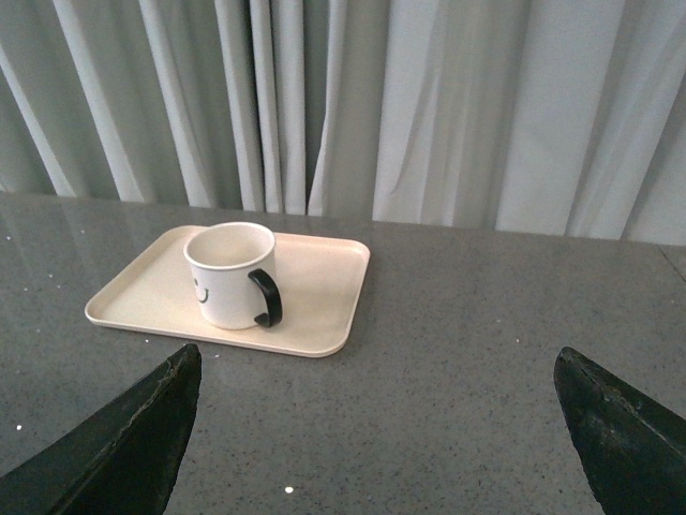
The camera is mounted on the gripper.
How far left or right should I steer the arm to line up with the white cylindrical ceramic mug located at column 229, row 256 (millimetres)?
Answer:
Left by 142 mm.
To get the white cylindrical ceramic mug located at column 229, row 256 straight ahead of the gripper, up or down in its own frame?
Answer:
Down.
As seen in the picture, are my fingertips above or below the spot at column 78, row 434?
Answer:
Above.
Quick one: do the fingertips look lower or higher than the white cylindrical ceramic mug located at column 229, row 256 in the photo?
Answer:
Lower.
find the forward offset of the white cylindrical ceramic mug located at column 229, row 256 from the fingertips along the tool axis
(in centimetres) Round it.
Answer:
Roughly 36 cm.
